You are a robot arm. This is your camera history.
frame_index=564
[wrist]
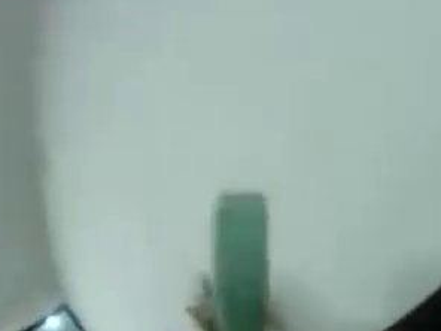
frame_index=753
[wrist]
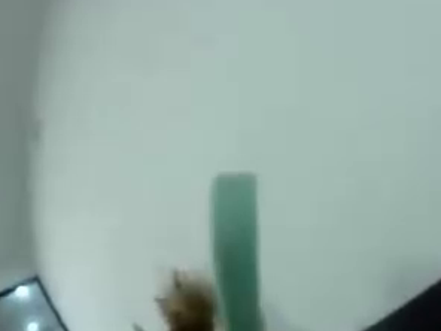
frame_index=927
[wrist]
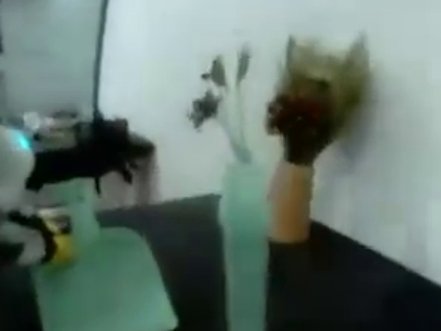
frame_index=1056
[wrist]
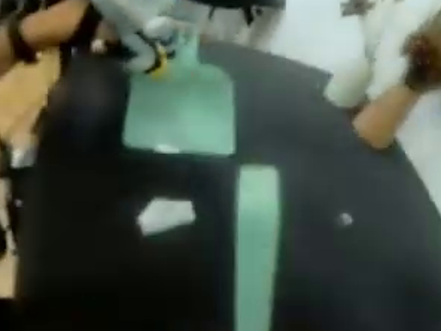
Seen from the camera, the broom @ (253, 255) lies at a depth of 71 millimetres.
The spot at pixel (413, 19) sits 606 millimetres from the camera.
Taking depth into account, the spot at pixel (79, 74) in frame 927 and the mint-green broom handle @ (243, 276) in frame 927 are 2483 millimetres apart.
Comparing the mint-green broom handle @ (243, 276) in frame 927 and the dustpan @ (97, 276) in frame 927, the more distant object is the dustpan.
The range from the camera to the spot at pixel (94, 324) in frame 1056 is 222 millimetres.
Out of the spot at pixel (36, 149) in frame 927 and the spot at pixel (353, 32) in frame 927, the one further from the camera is the spot at pixel (36, 149) in frame 927.
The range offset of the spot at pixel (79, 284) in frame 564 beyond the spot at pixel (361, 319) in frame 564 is 1254 millimetres.
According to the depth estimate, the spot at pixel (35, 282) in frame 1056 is 227 millimetres from the camera.
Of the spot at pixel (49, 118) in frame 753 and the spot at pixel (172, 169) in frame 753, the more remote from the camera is the spot at pixel (49, 118) in frame 753.
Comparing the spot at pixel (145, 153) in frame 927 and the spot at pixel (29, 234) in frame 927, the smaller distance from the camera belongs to the spot at pixel (29, 234) in frame 927.
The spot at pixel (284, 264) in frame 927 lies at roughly 451 millimetres from the camera.
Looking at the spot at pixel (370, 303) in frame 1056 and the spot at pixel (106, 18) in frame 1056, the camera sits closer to the spot at pixel (106, 18) in frame 1056.
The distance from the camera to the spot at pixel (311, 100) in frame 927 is 465 millimetres.
